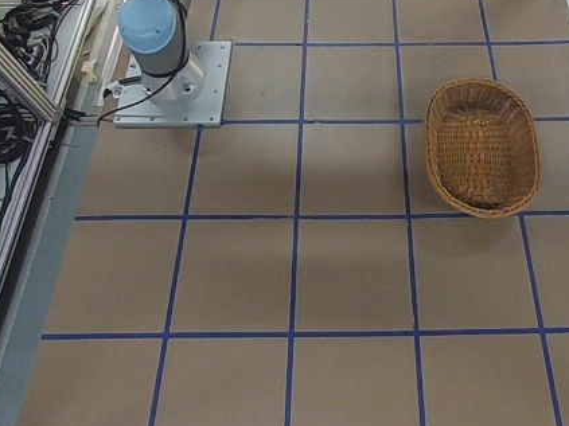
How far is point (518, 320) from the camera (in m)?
0.955
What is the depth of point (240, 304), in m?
0.976
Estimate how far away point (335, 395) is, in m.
0.894
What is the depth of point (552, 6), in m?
1.363
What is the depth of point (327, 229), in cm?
105.4
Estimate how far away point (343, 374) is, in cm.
91.2
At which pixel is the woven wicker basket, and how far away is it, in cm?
(482, 135), 114.1 cm
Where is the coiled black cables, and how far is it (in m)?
(3, 136), 1.989 m
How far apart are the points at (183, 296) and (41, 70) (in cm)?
153.2
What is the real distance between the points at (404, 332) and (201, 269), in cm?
42.6
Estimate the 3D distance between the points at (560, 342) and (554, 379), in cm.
6.8
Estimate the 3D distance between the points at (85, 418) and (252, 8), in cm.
101.2
